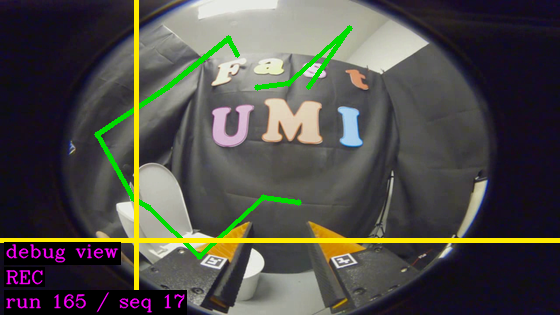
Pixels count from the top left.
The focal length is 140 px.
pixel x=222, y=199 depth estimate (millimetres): 671
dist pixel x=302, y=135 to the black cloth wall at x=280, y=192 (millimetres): 349
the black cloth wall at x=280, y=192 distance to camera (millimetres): 679
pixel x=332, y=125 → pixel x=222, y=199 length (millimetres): 747
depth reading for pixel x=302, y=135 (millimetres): 704
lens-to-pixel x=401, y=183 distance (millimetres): 631
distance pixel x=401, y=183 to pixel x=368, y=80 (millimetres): 862
